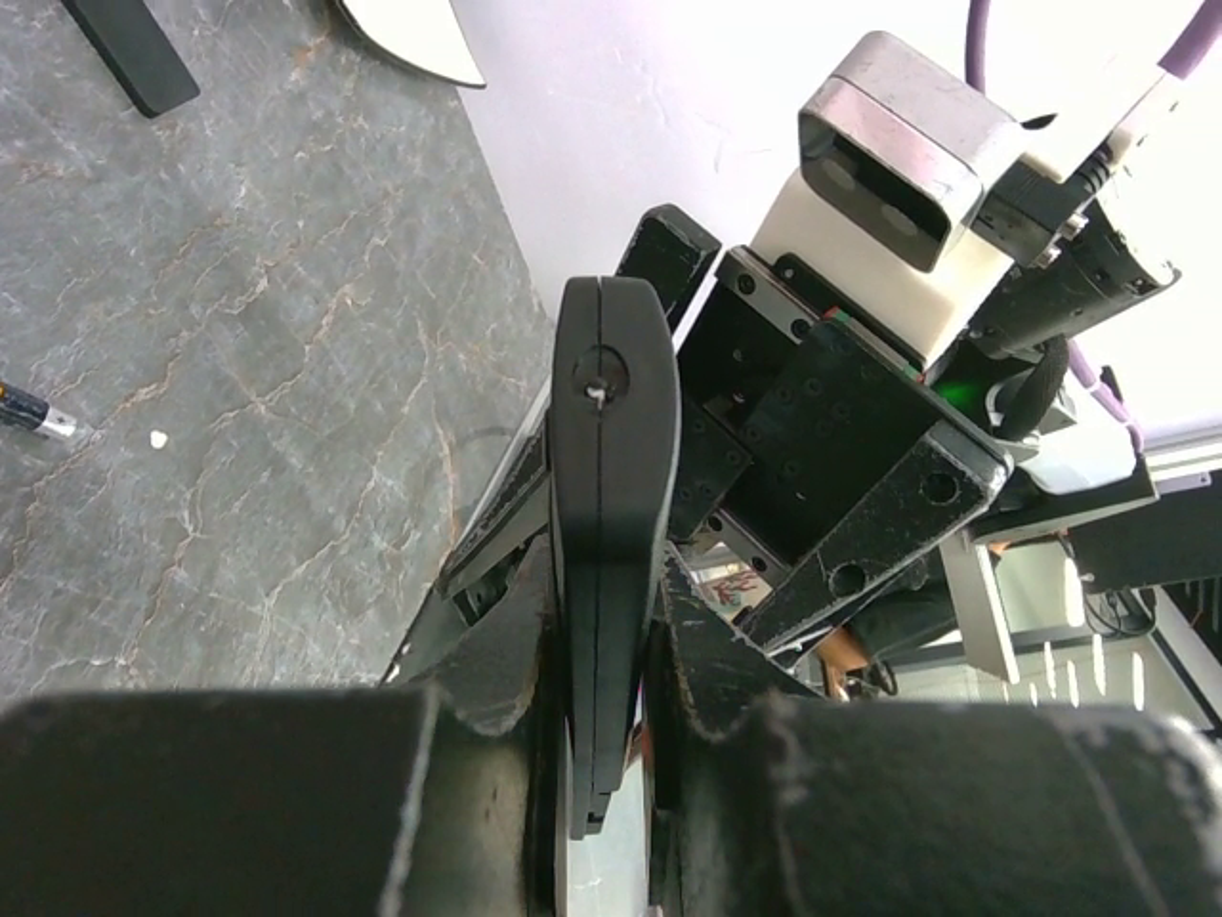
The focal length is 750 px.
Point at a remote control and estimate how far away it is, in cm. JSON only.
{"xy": [611, 478], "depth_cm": 7.7}
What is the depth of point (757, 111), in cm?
65.0
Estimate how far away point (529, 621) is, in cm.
9.9
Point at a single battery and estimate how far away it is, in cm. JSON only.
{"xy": [20, 407], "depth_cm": 21.5}
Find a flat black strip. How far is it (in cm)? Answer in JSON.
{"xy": [130, 48], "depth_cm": 29.2}
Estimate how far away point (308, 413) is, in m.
0.351
